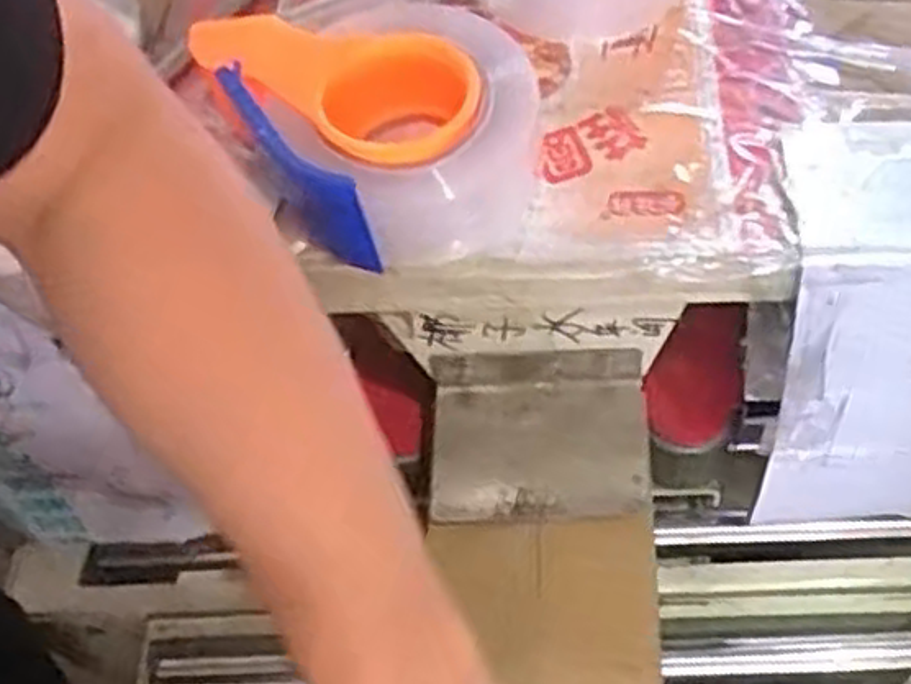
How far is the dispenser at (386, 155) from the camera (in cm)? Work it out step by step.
Opposite edges: (194, 61), (530, 61)
Real size ≈ 16.1 cm
Size in the image = 530 − 194 = 336 px
Focal length ≈ 1060 px
Depth = focal length × real size ÷ size in the image = 1060 × 16.1 ÷ 336 = 50.8 cm
